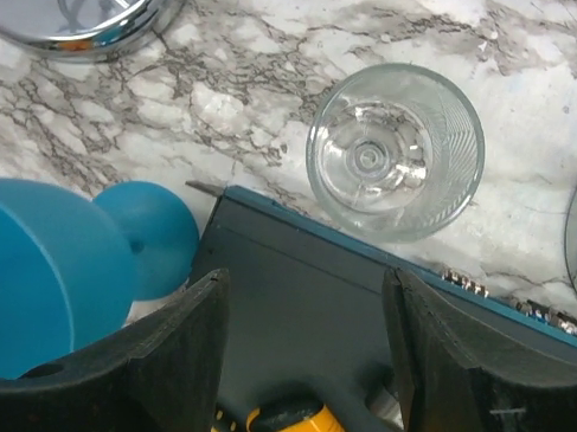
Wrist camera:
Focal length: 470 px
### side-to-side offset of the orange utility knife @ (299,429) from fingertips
left 9mm

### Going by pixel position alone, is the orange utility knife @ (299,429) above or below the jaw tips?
below

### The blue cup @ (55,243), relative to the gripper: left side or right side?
left

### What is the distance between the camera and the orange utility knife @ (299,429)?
234mm

